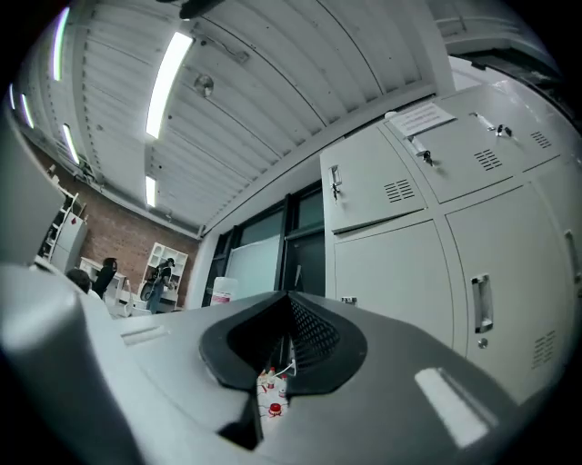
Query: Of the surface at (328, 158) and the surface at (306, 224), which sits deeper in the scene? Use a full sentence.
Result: Of the surface at (328, 158) and the surface at (306, 224), the one farther from the camera is the surface at (306, 224).
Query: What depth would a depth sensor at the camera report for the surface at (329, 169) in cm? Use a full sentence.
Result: Looking through the camera, the surface at (329, 169) is about 50.1 centimeters away.
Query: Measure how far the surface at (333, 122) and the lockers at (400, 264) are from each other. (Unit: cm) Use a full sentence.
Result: distance from the surface at (333, 122) to the lockers at (400, 264) is roughly 167.1 centimeters
